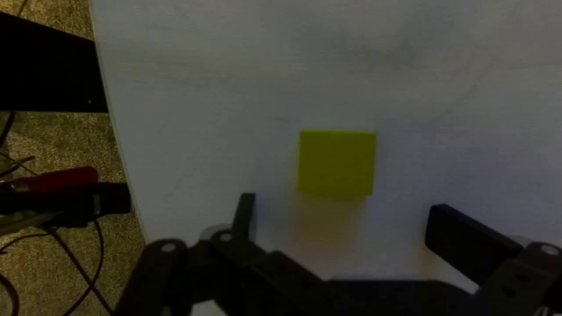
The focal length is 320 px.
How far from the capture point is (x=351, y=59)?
146mm

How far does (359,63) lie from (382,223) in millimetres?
76

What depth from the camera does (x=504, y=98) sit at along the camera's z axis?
0.139 meters

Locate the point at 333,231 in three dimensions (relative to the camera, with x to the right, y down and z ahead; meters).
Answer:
(0.025, 0.035, 0.158)

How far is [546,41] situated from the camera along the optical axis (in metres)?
0.134

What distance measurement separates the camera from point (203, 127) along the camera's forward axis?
0.160 metres

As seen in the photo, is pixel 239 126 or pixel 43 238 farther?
pixel 43 238

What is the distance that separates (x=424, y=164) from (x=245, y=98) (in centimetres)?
8.9

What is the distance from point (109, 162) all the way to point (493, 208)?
1.047 meters

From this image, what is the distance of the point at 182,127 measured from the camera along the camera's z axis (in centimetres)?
16.2

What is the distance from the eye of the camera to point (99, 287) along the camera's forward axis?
1059 millimetres

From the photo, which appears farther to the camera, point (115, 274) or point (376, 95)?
point (115, 274)

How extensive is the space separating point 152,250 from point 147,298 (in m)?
0.022

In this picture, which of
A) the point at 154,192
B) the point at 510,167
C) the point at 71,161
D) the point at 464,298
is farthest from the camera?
the point at 71,161

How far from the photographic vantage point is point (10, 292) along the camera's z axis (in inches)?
42.94

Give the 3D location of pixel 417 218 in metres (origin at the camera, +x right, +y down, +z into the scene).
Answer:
(0.064, 0.028, 0.152)

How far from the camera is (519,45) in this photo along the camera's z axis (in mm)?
136

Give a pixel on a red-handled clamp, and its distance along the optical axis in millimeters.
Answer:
(61, 178), 290 millimeters
